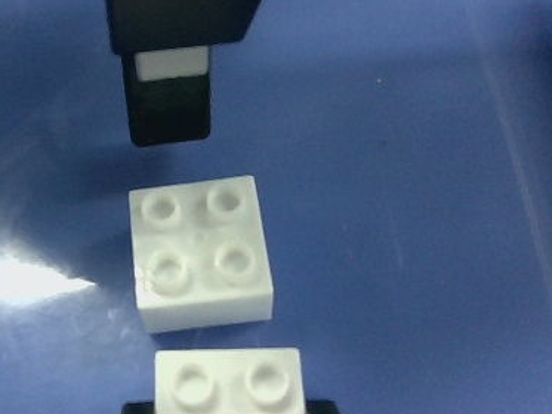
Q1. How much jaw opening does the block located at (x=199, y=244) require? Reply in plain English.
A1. My estimate is 32 mm.

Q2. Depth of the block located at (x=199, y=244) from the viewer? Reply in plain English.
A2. About 166 mm from the camera.

